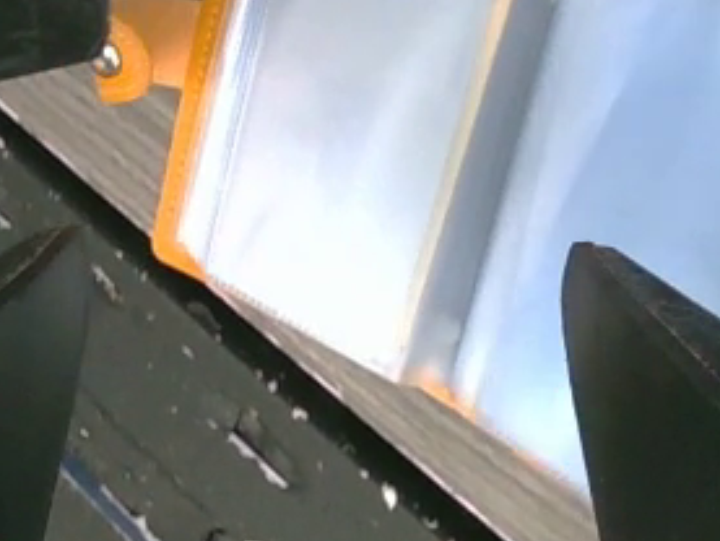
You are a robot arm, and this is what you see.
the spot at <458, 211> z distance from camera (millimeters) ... 216
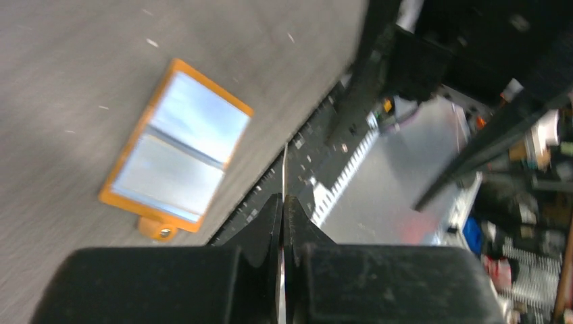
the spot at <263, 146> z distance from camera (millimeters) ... 381
